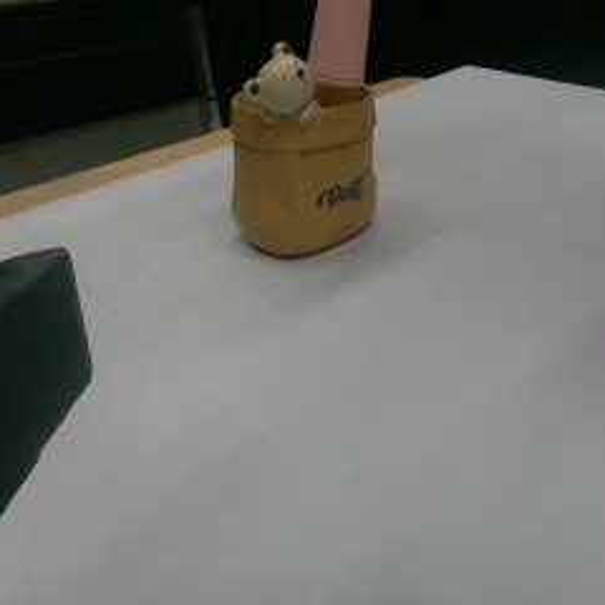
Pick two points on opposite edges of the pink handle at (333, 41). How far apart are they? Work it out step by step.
Real size ≈ 2.8 cm
Edges: (310, 39), (365, 44)
Size in the image = √((365 - 310)² + (44 - 39)²) = 55 px
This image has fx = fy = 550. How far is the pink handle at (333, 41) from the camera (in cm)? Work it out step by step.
Distance from the camera = focal length · real size / size in the image = 550 · 2.8 / 55 = 28.0 cm
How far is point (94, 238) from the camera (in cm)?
33.8
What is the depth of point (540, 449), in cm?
18.8
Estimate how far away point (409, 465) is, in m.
0.185
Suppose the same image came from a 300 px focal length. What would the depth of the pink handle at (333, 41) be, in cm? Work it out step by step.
Distance from the camera = focal length · real size / size in the image = 300 · 2.8 / 55 = 15.3 cm
